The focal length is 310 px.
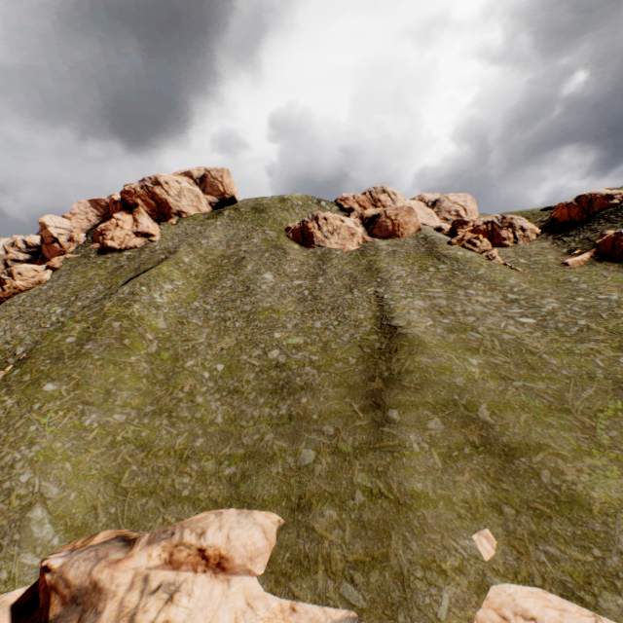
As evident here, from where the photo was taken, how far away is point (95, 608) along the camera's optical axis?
43.0 ft

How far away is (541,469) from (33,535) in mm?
28700

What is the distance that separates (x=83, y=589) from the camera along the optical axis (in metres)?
14.0

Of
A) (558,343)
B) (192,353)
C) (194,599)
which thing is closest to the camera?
(194,599)

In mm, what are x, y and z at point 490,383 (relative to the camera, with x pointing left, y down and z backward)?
(-13099, 5247, -22844)

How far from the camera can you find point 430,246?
4675 cm

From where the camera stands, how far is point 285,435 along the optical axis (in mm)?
23016

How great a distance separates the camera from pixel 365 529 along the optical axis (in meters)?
15.9

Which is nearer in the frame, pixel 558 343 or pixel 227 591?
pixel 227 591

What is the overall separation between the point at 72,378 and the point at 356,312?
2875 centimetres

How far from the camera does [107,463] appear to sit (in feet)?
73.7

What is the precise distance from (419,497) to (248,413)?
47.8ft

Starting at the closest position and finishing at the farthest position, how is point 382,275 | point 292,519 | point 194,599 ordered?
point 194,599 → point 292,519 → point 382,275

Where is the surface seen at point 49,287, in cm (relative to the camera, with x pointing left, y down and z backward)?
(4716, -429, -5600)

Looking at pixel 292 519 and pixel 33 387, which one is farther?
pixel 33 387

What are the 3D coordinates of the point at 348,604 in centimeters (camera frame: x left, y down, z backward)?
(-158, 1268, -1351)

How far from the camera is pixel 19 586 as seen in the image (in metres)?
16.1

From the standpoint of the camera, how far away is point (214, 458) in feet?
74.4

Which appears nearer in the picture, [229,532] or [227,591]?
[227,591]

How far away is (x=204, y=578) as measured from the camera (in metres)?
15.0

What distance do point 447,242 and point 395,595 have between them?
44045 mm

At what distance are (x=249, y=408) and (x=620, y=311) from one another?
111ft

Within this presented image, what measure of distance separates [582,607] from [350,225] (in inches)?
2117
